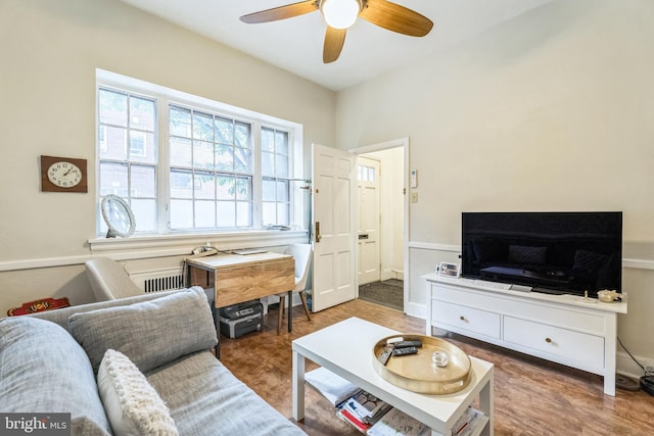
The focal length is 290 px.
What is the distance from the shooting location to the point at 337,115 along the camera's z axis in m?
4.16

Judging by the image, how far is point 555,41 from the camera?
2406 millimetres

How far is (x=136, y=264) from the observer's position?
2479 millimetres

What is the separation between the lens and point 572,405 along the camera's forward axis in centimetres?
179

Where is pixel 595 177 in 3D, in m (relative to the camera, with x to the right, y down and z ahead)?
(2.07, -0.32, 2.25)

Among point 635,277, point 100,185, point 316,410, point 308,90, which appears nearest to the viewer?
point 316,410

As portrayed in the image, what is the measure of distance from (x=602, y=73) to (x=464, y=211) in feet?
4.74

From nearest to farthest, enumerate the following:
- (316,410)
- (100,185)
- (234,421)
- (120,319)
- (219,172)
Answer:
1. (234,421)
2. (120,319)
3. (316,410)
4. (100,185)
5. (219,172)

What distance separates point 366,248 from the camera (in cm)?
489

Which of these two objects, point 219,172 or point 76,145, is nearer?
point 76,145

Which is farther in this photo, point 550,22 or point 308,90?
point 308,90

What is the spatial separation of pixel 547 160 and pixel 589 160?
0.87ft

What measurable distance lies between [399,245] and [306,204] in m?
2.14

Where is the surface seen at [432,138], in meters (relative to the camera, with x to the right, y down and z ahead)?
(1.15, -0.87, 3.18)

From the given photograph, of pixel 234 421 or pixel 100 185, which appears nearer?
pixel 234 421

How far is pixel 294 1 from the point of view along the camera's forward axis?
7.89 feet

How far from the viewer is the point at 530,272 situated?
2355 mm

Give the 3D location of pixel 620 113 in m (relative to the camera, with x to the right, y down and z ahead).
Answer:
(2.17, -0.77, 2.15)

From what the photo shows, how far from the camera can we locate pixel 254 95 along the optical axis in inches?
129

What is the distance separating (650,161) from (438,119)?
1660mm

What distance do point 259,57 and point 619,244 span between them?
3.62m

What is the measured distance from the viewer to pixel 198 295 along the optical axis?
158 cm

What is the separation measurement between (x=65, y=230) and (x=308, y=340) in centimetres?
201
